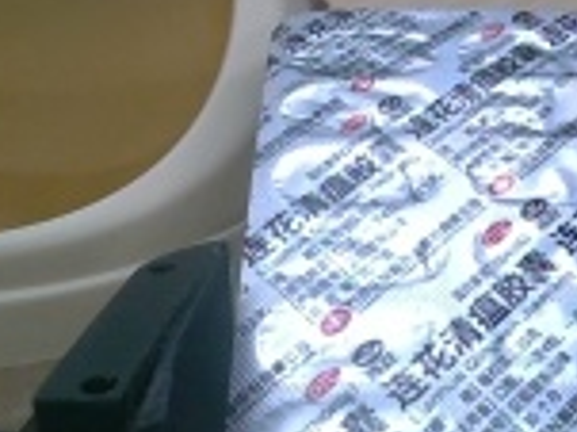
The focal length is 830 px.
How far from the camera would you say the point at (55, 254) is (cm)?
approx. 13.6 cm
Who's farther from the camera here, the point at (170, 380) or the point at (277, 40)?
the point at (277, 40)
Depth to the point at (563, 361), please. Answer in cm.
approx. 9.2 cm
